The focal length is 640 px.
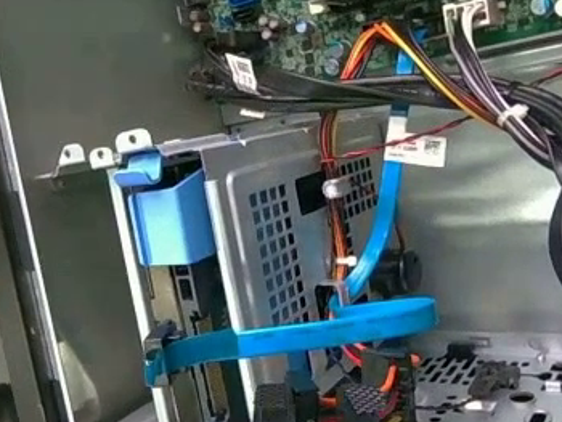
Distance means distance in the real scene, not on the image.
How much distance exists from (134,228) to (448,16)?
0.156 meters

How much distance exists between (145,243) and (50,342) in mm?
66

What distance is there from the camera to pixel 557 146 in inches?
8.73

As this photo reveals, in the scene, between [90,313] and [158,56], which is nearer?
[90,313]

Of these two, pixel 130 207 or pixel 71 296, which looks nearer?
pixel 130 207

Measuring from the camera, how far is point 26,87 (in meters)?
0.252

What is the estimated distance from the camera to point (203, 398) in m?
0.232

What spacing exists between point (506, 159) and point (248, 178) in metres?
0.140

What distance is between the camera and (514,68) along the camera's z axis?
282 millimetres

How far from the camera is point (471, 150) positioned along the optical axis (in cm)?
31.4

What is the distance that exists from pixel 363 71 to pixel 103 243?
141mm

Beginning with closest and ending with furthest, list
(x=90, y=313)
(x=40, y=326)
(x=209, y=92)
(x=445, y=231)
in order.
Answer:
(x=40, y=326) < (x=90, y=313) < (x=209, y=92) < (x=445, y=231)

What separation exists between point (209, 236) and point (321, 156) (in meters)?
0.075

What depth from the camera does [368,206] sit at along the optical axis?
301mm

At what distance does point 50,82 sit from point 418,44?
0.157 meters

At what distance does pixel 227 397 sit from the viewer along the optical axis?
0.231 metres

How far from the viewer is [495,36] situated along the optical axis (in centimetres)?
27.9

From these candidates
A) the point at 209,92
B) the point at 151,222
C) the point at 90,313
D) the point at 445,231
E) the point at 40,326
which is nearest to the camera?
the point at 151,222

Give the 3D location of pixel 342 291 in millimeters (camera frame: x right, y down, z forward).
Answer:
(26, 33, 269)

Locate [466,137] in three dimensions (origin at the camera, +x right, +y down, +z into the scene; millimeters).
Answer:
(91, -37, 314)

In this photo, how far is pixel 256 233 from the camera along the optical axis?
0.772 ft

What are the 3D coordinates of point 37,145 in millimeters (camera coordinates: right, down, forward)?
(-98, -27, 254)

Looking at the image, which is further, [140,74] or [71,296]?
[140,74]
